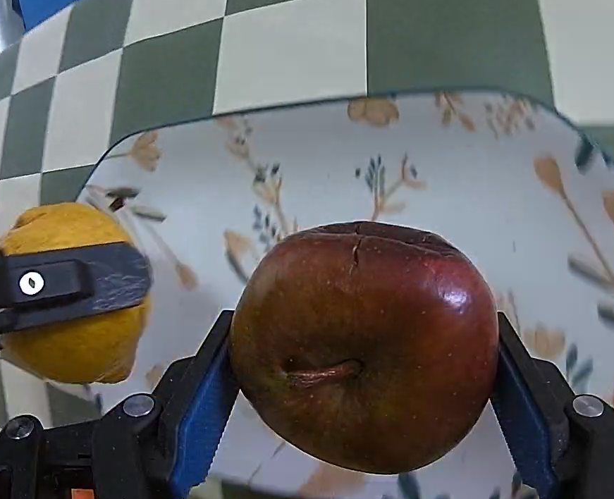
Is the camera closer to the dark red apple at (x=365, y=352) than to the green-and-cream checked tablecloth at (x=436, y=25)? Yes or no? Yes.
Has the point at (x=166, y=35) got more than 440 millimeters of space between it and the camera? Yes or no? No.
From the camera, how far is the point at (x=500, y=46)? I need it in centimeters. 15.4
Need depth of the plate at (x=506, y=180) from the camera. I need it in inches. 5.7
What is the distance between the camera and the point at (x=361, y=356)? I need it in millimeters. 86
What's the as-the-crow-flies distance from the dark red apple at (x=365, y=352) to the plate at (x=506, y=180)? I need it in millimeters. 96
